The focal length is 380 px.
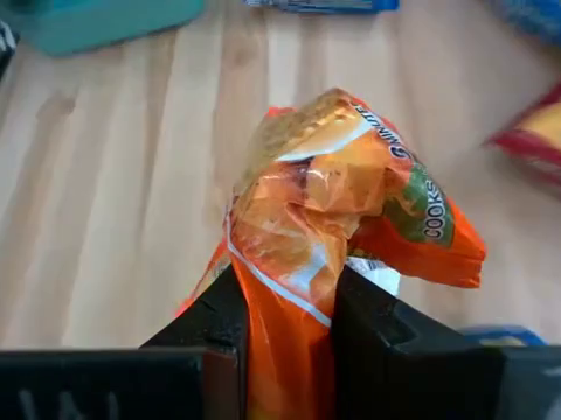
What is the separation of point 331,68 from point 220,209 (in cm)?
13.5

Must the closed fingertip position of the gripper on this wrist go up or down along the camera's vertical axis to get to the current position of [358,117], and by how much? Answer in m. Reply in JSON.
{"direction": "up", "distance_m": 0.043}

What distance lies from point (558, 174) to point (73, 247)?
29.6 centimetres

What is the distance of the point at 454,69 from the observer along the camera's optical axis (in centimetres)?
26.6

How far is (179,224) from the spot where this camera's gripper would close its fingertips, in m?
0.161

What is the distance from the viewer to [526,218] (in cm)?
21.6

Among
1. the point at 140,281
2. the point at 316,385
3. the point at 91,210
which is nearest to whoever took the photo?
the point at 316,385

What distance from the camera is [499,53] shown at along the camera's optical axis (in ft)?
0.870

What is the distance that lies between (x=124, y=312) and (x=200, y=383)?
222 mm

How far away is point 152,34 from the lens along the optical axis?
34.4cm

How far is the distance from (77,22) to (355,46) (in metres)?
0.238

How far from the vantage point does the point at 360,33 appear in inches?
11.66

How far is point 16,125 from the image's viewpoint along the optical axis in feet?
1.075

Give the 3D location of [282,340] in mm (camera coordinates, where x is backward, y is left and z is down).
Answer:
(-77, 0, 26)

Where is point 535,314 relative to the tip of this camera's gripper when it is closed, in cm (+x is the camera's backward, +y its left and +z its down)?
(-8.6, -12.3, 3.3)

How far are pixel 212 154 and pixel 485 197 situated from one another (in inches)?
6.93

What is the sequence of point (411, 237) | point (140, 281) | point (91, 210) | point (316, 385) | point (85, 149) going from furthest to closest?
point (85, 149), point (91, 210), point (140, 281), point (411, 237), point (316, 385)

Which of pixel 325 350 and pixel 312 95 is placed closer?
pixel 325 350

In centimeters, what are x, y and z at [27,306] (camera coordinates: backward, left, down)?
(-24.8, 17.3, 6.6)

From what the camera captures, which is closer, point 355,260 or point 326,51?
point 355,260

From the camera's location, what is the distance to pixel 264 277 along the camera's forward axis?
3.16 inches

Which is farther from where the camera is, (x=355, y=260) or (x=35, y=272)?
(x=35, y=272)

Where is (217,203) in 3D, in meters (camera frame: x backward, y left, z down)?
(-0.255, 0.042, -0.004)

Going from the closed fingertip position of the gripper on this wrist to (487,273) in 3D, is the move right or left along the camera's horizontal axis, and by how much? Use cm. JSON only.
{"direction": "right", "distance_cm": 10.6}

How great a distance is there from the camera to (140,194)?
0.270 metres

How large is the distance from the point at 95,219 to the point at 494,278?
25.5cm

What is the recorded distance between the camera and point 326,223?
8.9cm
